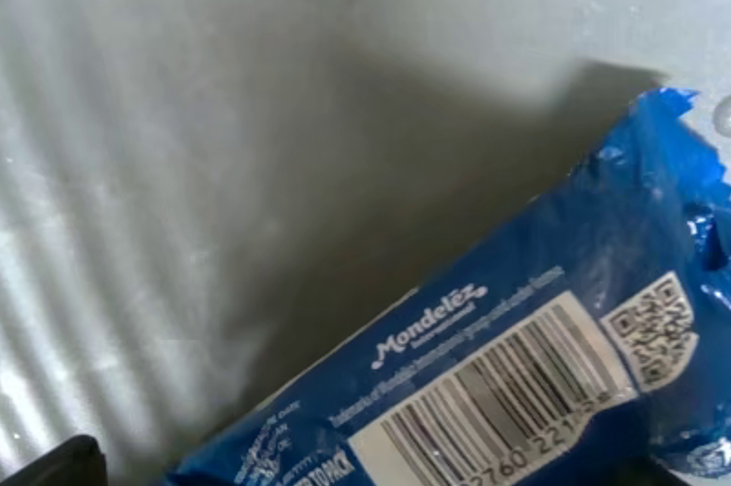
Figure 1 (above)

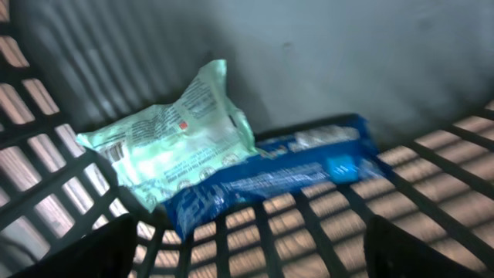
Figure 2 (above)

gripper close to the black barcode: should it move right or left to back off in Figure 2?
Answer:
Right
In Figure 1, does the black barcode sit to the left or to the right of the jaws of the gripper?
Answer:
Right
